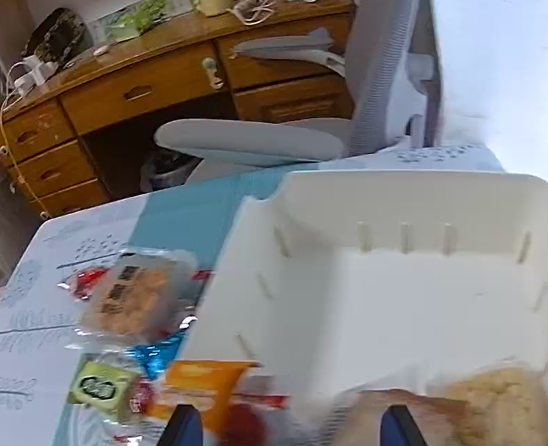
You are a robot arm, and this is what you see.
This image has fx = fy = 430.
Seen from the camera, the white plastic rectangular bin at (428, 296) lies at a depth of 33.5 cm.
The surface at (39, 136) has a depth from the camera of 119.2 cm.
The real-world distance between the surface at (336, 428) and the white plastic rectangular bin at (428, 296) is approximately 16.3 cm.
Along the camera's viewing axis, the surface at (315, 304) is 35.7 cm out.
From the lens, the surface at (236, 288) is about 31.0 cm away.
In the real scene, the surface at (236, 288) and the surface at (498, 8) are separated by 36.0 cm, point to point.
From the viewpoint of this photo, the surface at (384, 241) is 37.5 cm away.
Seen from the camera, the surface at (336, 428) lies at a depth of 21.5 cm.
